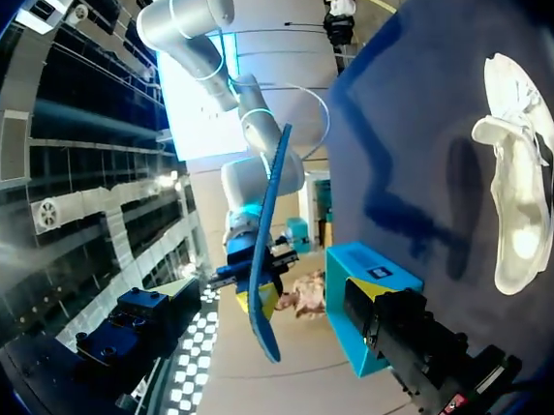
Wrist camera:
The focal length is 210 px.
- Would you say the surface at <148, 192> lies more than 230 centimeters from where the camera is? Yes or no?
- yes
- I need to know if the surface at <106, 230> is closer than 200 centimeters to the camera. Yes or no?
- no
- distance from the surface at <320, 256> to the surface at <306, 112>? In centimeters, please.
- approx. 184.4 centimeters
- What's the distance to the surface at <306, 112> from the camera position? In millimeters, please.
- approx. 2022 millimeters
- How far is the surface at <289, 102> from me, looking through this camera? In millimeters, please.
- approx. 1965 millimeters
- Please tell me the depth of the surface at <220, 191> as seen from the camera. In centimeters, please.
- approx. 226.6 centimeters
